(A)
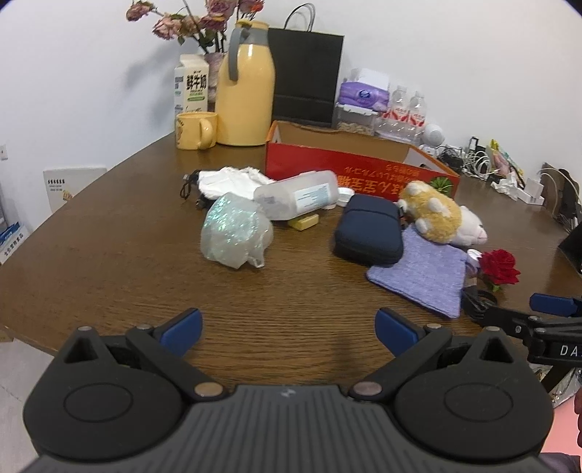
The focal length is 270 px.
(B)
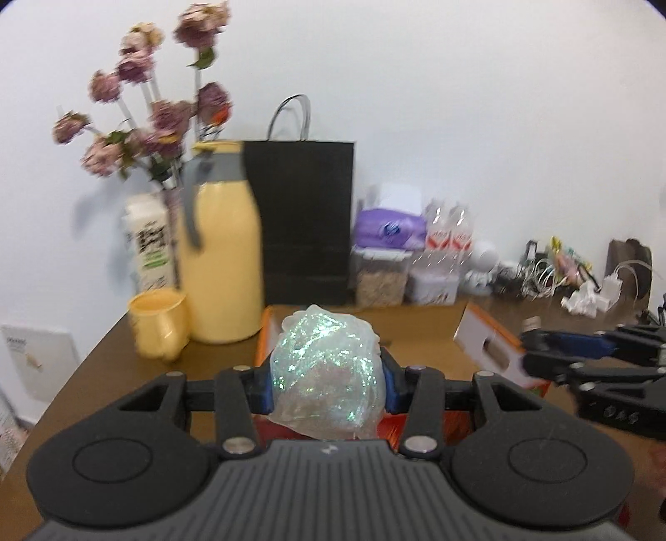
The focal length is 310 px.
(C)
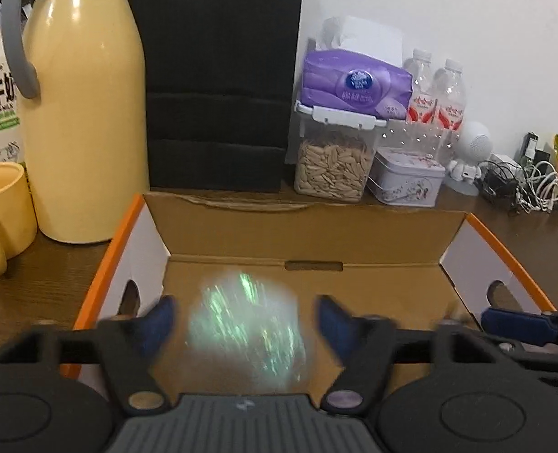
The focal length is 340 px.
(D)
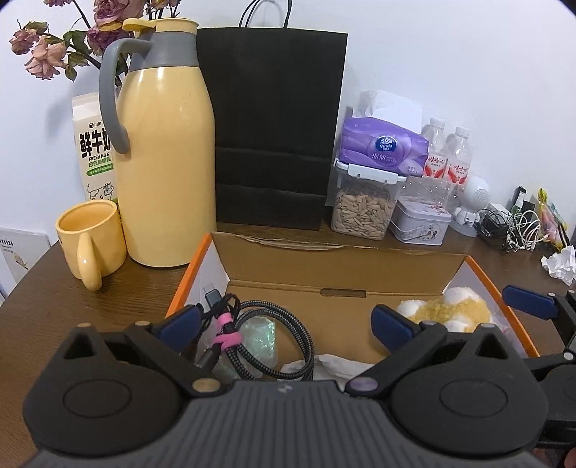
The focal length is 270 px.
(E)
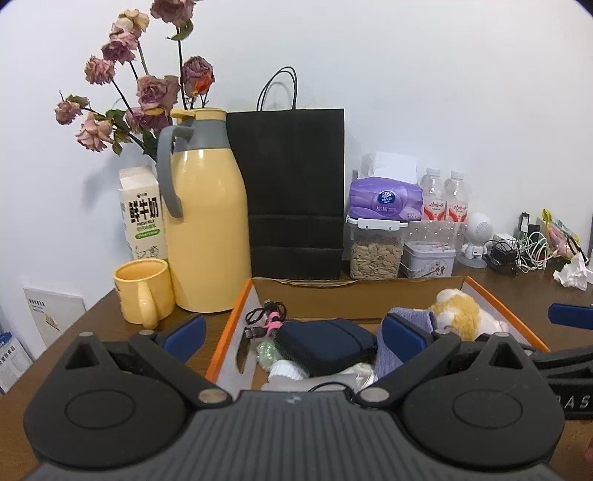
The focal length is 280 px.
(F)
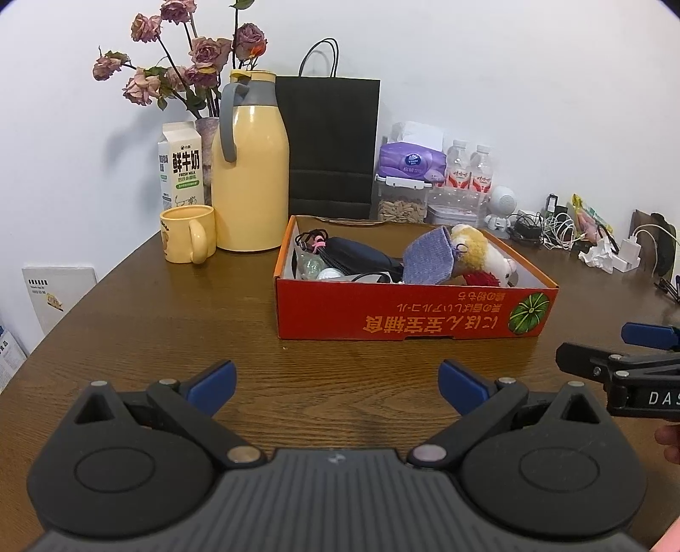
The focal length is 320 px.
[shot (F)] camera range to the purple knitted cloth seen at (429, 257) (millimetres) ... 360
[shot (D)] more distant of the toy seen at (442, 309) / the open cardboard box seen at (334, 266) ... open cardboard box
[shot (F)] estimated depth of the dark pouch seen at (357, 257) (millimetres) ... 351
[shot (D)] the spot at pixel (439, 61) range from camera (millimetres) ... 387
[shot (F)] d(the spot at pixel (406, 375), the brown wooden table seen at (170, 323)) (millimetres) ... 265
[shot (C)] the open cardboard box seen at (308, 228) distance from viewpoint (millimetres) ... 306
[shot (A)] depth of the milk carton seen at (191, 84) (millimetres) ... 575
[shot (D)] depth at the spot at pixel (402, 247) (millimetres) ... 442
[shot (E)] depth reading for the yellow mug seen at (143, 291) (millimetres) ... 338
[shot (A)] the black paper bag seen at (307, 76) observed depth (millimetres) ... 634
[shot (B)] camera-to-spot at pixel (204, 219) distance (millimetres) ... 410
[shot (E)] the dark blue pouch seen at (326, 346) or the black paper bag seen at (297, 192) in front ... dark blue pouch
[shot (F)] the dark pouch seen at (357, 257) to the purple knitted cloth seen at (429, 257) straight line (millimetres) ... 86
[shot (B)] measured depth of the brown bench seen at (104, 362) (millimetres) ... 377
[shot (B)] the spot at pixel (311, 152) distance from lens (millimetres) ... 539
